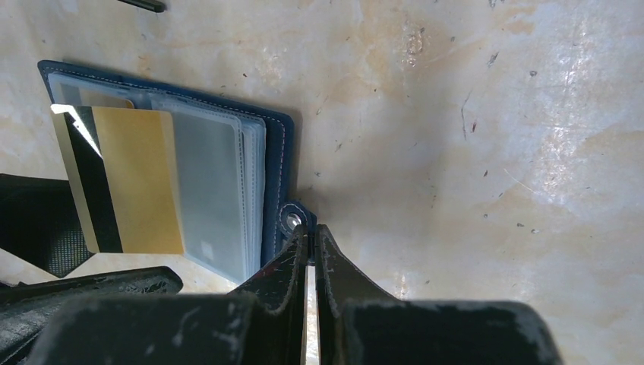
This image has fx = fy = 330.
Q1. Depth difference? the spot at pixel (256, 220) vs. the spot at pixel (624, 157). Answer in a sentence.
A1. The spot at pixel (256, 220) is more remote from the camera than the spot at pixel (624, 157) by 5.2cm.

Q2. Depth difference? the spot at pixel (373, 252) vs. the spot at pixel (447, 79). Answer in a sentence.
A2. The spot at pixel (373, 252) is more remote from the camera than the spot at pixel (447, 79) by 4.2cm.

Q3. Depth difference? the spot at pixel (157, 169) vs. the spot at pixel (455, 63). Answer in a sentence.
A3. The spot at pixel (157, 169) is more remote from the camera than the spot at pixel (455, 63) by 5.3cm.

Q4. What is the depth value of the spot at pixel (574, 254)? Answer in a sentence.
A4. Measured from the camera, the spot at pixel (574, 254) is 12.4cm away.

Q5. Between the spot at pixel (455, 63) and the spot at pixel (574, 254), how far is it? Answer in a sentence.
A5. The estimated distance from the spot at pixel (455, 63) to the spot at pixel (574, 254) is 8.5cm.

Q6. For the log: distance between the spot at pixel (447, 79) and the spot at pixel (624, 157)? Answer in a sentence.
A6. A straight line from the spot at pixel (447, 79) to the spot at pixel (624, 157) would be 6.2cm long.

